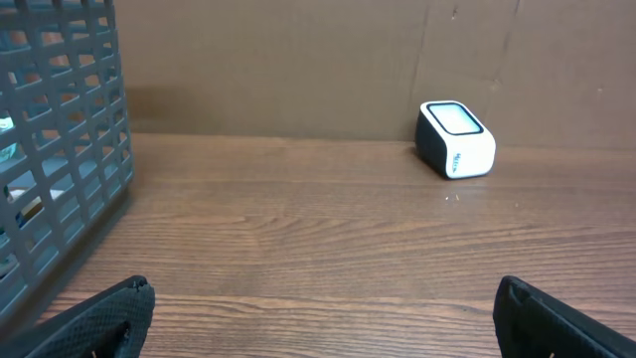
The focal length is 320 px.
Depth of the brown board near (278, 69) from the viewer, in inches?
~22.3 in.
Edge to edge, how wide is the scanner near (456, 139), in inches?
~4.8 in.
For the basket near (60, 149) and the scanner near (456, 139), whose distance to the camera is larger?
The scanner.
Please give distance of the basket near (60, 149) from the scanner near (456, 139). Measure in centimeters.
~47.6 cm.
